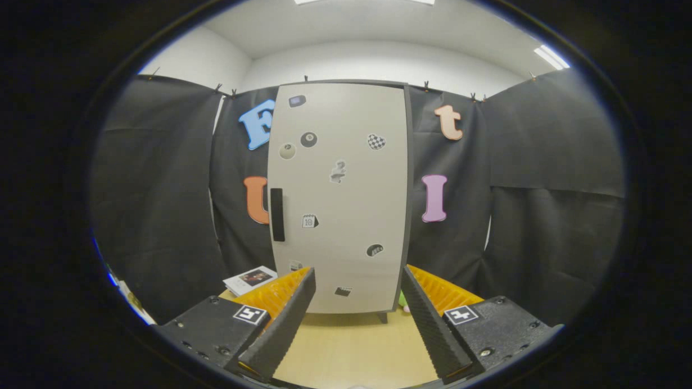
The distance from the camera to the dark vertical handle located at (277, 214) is 16.9in.
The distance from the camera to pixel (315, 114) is 16.5in.
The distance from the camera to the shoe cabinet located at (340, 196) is 17.1in.
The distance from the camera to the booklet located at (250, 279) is 25.2in.
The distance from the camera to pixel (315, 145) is 16.8in.
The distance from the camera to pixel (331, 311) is 18.2in.
